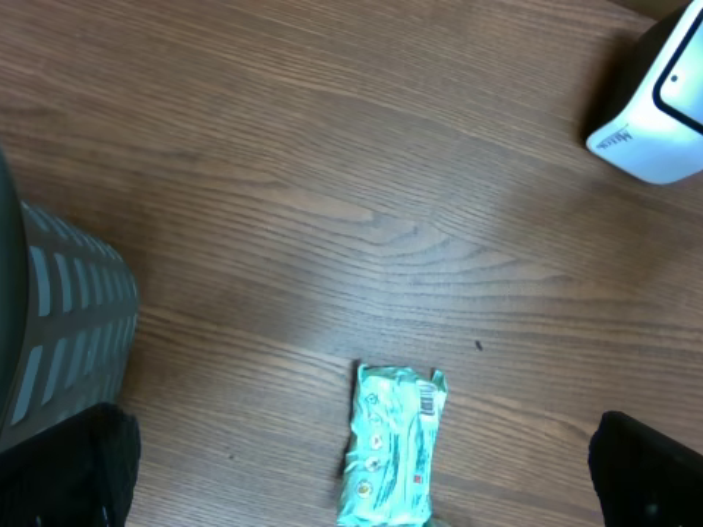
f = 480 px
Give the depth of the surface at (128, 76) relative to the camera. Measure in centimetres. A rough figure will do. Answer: It's 37cm away.
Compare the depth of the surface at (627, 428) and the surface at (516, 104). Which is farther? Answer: I'd go with the surface at (516, 104).
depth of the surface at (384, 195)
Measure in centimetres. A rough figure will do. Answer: 40cm, roughly.
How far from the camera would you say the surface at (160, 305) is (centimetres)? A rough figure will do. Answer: Approximately 37cm.
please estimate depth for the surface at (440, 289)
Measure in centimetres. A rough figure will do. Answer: Roughly 40cm.
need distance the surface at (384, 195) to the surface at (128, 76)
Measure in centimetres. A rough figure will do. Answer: Around 22cm, point to point.
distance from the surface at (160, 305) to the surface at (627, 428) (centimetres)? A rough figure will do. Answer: My estimate is 35cm.
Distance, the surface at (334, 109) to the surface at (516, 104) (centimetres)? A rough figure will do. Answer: Around 16cm.
